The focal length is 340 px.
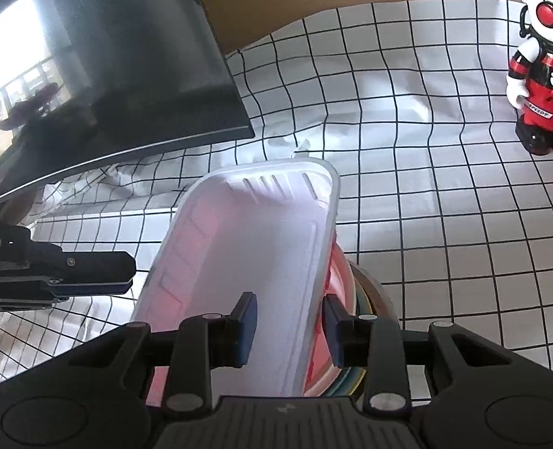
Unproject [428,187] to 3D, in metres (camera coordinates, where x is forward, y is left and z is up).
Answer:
(0.387, -0.183, 0.045)

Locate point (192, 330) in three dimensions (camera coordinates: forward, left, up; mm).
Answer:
(80, 20, -26)

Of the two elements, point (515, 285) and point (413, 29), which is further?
point (413, 29)

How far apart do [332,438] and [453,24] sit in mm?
496

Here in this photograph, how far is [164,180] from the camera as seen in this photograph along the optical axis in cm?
52.7

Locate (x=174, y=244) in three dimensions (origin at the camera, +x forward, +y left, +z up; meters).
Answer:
(0.201, 0.061, -0.012)

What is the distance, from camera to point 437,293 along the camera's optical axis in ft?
1.01

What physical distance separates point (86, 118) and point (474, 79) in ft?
1.82

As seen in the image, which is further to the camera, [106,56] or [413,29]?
[413,29]

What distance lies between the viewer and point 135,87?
0.38m

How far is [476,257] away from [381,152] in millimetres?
190

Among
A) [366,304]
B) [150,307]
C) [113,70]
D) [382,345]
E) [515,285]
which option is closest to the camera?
[382,345]

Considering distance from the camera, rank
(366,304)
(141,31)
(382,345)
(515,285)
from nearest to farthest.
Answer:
(382,345) < (366,304) < (515,285) < (141,31)

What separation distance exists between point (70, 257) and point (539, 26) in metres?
0.46

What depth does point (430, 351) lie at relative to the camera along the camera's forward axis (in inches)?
3.15

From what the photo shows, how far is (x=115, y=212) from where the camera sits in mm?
465

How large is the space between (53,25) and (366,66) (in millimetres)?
418

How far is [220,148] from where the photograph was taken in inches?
20.54

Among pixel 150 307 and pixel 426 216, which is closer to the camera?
pixel 150 307

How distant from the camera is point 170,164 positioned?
540 millimetres

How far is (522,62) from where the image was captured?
0.28 meters

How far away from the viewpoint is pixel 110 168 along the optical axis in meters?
0.57

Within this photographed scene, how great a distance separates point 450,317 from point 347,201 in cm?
18.8
